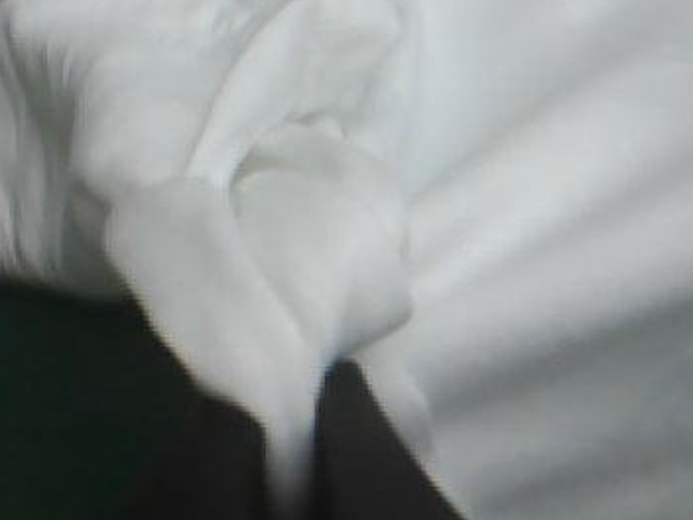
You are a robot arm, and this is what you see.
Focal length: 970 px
| the spot at (115, 345) camera depth | 30.7 cm. |
| the spot at (75, 424) ↔ the spot at (48, 511) distance | 2.6 cm. |
| distance the spot at (294, 434) to the spot at (36, 408) | 22.2 cm. |
| closer one (the spot at (48, 511), the spot at (294, 434)) | The spot at (294, 434). |
| sensor-to-spot at (36, 408) distance | 30.4 cm. |
| the spot at (32, 227) range from camera | 29.2 cm. |
| the spot at (373, 410) z distance from camera | 10.3 cm. |
| the spot at (32, 227)–the spot at (373, 410) distance | 21.4 cm. |
